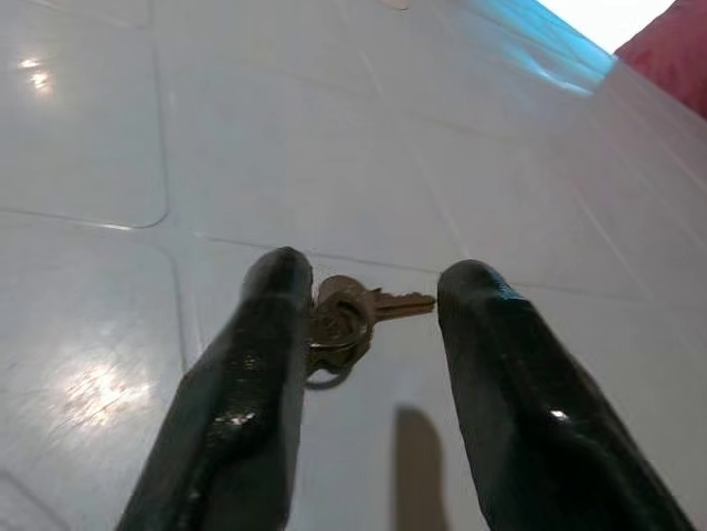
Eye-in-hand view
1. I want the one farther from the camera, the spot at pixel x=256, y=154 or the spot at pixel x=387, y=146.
The spot at pixel x=387, y=146
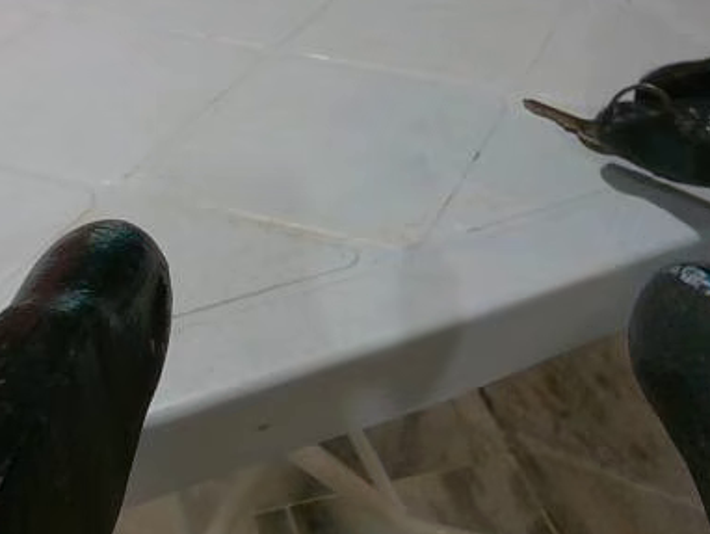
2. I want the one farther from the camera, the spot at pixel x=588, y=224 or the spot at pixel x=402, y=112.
The spot at pixel x=402, y=112
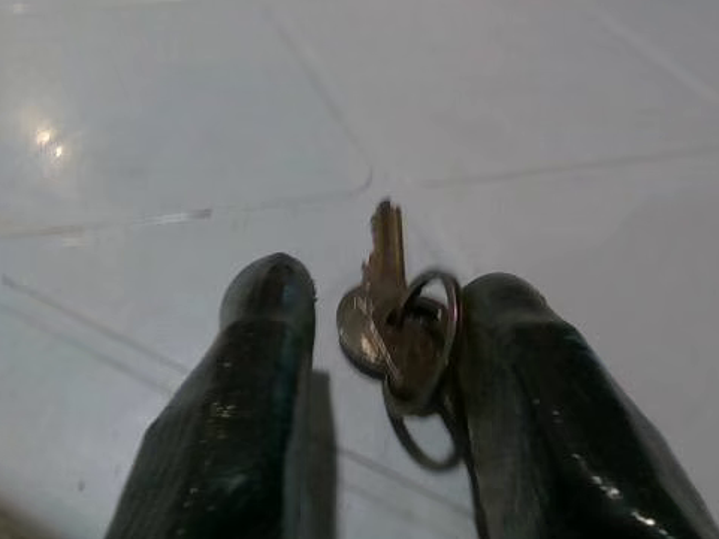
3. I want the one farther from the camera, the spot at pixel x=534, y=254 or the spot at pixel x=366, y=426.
The spot at pixel x=534, y=254
